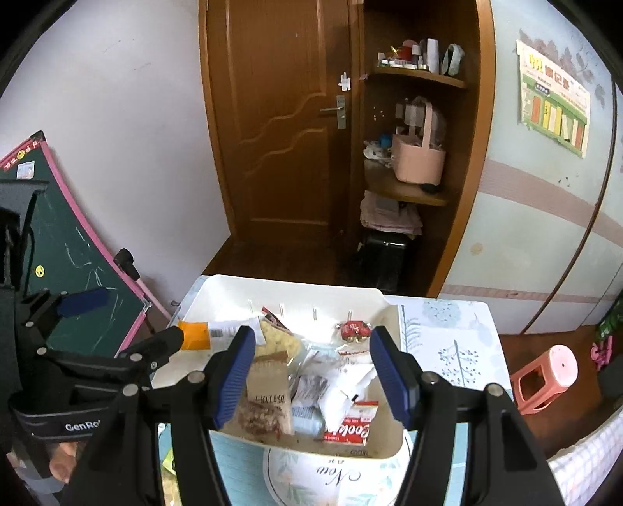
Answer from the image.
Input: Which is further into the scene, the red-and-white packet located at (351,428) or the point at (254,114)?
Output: The point at (254,114).
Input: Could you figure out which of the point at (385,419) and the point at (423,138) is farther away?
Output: The point at (423,138).
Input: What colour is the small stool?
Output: The small stool is pink.
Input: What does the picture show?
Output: Two black gripper arms with blue tips reach toward a white bin of packaged snacks on a table, with a wooden door and shelves behind.
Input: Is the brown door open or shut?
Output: Shut
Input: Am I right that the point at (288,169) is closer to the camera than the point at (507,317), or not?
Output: No.
